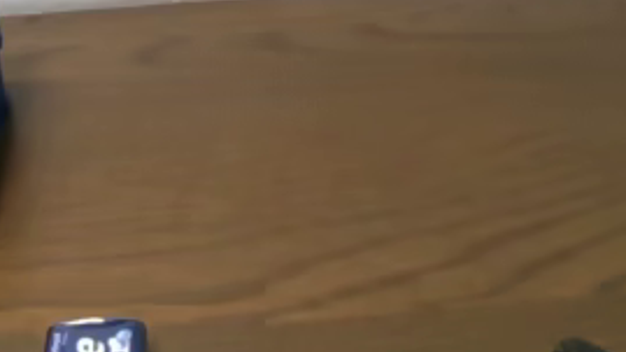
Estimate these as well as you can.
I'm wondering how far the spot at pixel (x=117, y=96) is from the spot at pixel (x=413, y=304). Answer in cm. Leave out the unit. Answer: 24.1
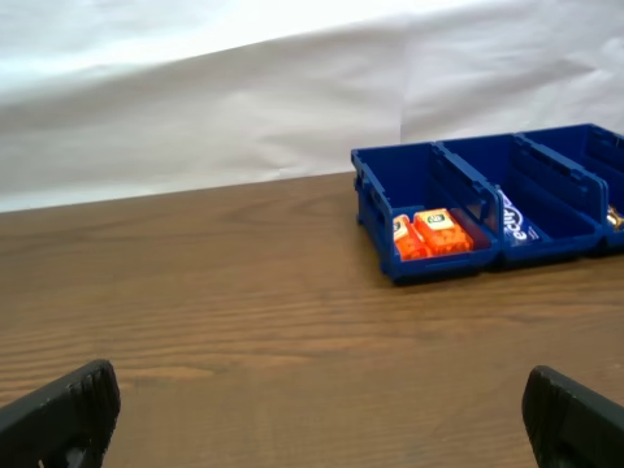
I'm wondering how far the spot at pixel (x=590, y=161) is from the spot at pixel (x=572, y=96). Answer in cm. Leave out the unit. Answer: 18.0
